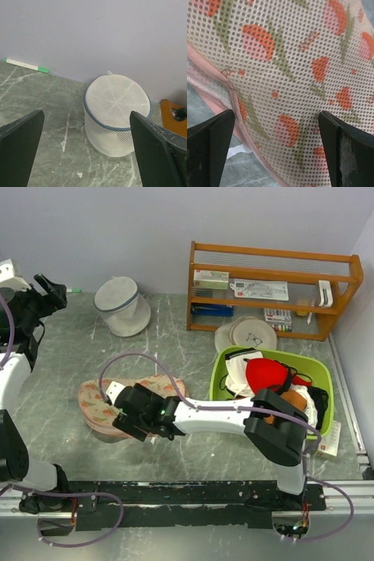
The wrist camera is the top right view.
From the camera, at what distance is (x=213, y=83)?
5.42 inches

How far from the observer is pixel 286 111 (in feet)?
0.459

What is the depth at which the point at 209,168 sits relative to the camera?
98 mm

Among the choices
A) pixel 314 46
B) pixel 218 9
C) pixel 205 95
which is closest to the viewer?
pixel 218 9

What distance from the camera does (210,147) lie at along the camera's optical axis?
100 mm

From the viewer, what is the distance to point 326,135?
12.2cm

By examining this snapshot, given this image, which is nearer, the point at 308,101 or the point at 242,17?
the point at 242,17

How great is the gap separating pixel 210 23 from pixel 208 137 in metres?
0.074

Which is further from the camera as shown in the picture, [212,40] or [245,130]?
[245,130]

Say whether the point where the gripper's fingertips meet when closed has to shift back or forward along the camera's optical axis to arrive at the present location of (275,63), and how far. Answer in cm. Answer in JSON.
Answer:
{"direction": "back", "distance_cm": 2.1}

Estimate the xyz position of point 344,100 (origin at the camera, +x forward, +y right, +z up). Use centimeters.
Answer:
(15.6, 5.9, -0.7)

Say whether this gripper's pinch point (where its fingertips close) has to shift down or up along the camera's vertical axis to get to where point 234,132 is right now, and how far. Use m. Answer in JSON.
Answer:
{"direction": "down", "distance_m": 0.024}

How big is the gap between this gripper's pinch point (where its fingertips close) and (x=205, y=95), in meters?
0.070

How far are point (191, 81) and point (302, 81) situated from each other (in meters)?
0.088

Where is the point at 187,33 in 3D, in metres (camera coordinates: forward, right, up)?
(0.113, -0.062, 0.040)

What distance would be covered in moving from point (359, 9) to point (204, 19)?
0.420ft

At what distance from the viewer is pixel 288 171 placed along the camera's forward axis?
0.148 meters

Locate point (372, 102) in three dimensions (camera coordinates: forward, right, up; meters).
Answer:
(0.164, 0.090, -0.009)

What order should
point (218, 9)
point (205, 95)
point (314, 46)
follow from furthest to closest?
point (205, 95), point (314, 46), point (218, 9)

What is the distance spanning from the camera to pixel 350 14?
140mm

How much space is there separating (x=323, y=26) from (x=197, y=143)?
12.0 centimetres

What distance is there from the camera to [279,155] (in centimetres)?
14.6

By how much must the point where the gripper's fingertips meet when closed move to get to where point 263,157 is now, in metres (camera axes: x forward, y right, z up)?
(0.000, -0.012, -0.039)

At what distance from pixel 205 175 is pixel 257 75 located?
0.073 metres

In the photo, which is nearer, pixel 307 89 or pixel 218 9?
pixel 218 9

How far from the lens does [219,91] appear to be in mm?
143

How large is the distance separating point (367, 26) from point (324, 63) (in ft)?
0.194
